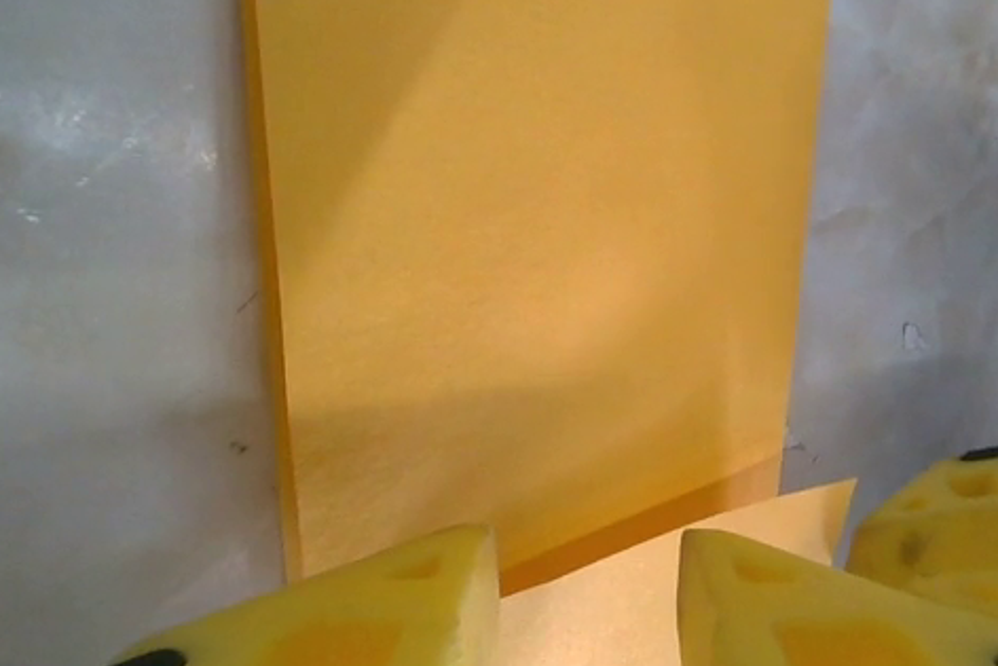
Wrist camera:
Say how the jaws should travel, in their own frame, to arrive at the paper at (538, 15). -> left: 0.7 cm / up: 5.3 cm / forward: 4.7 cm
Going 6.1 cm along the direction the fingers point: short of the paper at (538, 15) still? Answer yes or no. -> no
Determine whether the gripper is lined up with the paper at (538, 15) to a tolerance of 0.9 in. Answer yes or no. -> no
